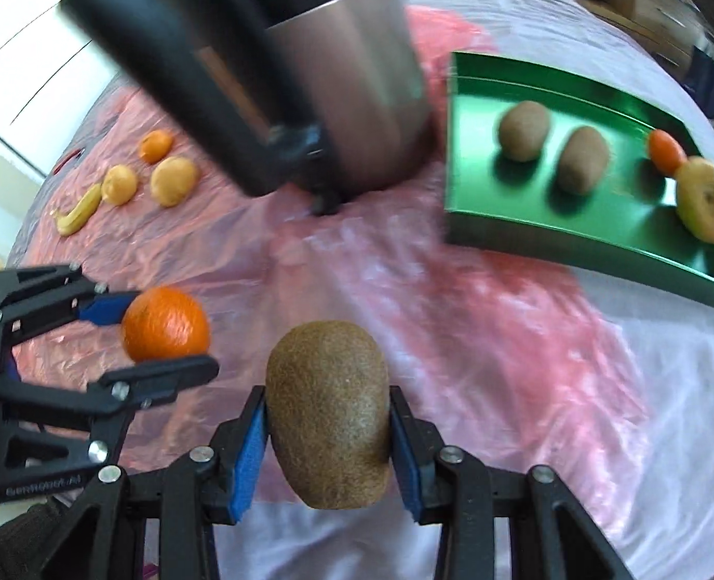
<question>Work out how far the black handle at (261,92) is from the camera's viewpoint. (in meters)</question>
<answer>Looks like 0.143 meters.</answer>
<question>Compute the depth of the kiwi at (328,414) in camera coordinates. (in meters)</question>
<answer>That's 0.088 meters.</answer>
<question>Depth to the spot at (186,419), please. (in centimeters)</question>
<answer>About 18.0 centimeters.</answer>
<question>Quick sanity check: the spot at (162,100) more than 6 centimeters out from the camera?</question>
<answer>yep</answer>
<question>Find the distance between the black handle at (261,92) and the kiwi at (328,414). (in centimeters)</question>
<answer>15.9 centimeters or so.</answer>
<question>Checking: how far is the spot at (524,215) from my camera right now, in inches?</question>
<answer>Looks like 7.7 inches.</answer>
